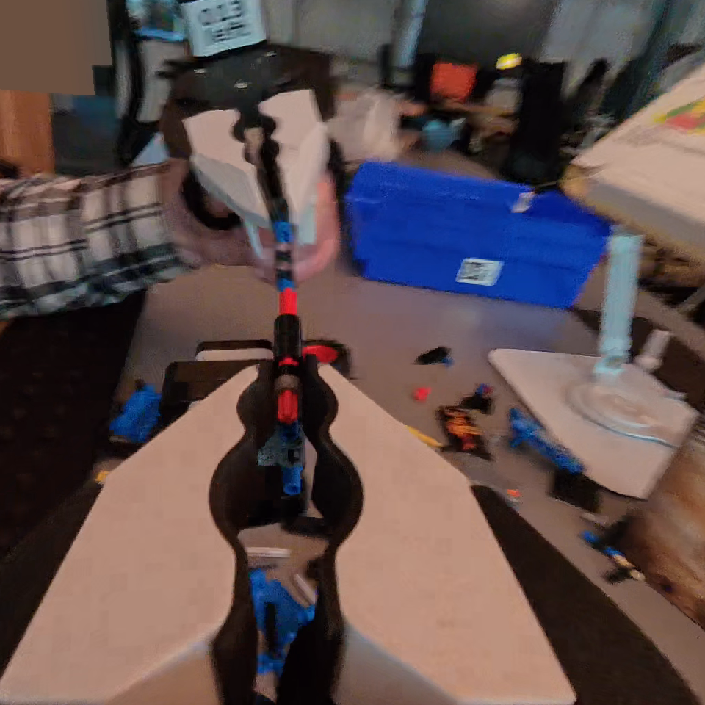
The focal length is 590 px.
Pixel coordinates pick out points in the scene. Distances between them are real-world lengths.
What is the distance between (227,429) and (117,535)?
3.1cm

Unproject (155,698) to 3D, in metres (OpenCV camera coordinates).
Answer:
(-0.022, 0.038, 0.059)

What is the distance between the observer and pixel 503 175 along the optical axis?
10.230 ft

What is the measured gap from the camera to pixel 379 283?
2.406 ft

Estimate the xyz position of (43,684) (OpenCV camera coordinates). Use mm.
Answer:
(-34, 36, 57)

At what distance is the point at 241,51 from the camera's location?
0.346 metres

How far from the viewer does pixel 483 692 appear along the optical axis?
62 millimetres

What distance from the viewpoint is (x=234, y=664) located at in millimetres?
67

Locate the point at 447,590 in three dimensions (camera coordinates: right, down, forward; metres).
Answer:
(0.012, 0.031, 0.075)

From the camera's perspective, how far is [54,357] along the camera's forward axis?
397 mm

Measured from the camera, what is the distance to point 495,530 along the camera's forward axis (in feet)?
0.281

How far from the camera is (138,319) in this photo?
1.710 feet

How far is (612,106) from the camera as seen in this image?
3248mm
